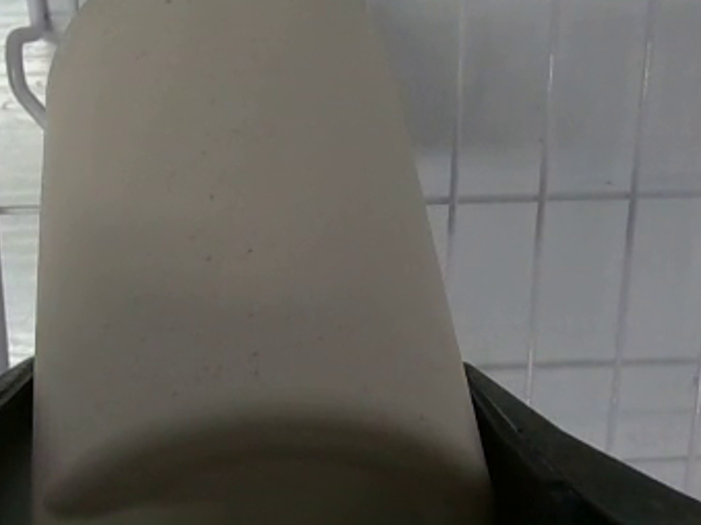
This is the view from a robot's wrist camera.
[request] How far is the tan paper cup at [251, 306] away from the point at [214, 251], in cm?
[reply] about 1 centimetre
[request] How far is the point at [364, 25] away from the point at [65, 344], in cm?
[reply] about 9 centimetres
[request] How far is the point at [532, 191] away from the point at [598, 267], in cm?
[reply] about 4 centimetres
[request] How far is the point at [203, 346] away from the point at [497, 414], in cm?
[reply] about 4 centimetres
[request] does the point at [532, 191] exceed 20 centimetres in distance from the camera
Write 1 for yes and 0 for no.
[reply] 1
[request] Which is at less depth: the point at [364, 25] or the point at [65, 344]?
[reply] the point at [65, 344]
